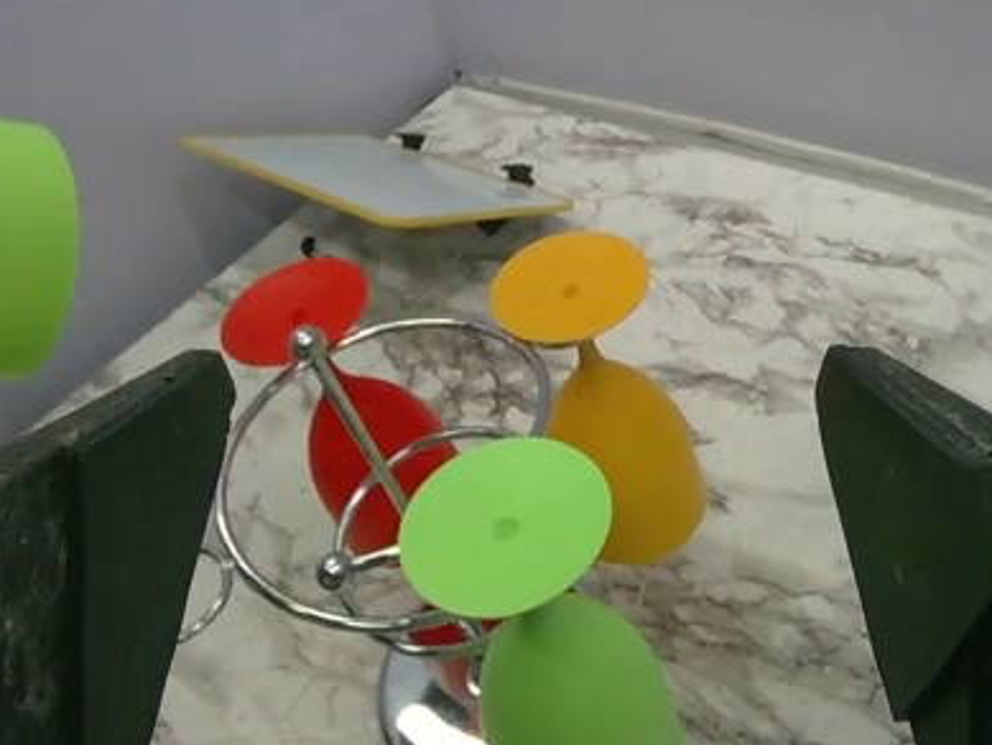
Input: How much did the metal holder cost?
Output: The photo can't tell me that.
Input: Left or right of the claw is the chrome rack located at 381,468? Format: JSON
Output: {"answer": "left"}
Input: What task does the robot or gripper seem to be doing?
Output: It seems to be handling wine glasses around a metal holder, perhaps hanging them up or taking them off.
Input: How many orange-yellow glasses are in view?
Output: Just one.
Input: Along the approach axis, how far is the chrome rack located at 381,468 ahead of the jaws in millimeters? Format: JSON
Output: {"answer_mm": 145}
